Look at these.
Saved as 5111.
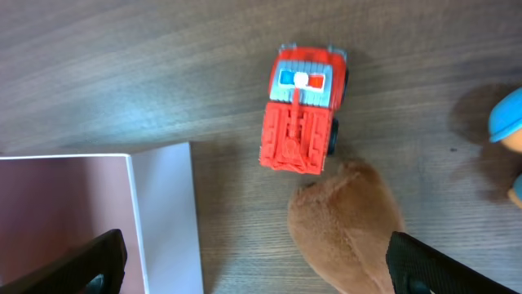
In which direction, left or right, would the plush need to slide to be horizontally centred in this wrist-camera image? left
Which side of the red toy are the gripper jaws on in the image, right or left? left
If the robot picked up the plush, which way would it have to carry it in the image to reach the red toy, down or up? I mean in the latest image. up
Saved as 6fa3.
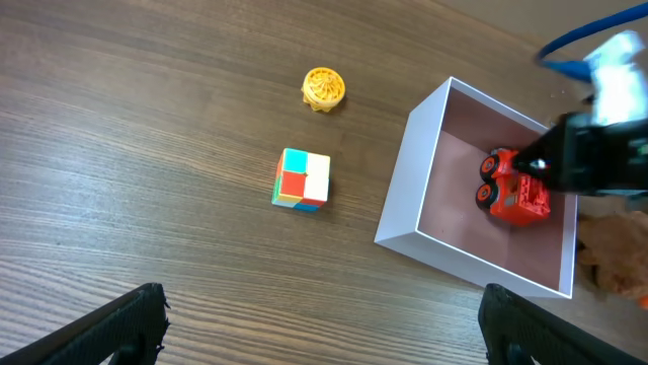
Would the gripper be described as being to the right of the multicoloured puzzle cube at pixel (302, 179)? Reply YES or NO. YES
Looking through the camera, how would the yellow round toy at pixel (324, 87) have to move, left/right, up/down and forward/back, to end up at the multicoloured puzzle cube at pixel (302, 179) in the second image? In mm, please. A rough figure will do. left 22 millimeters, then down 113 millimeters, then back 69 millimeters
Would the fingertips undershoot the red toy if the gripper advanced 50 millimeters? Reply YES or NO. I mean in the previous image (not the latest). YES
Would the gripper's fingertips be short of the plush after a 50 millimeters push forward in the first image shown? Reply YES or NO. YES
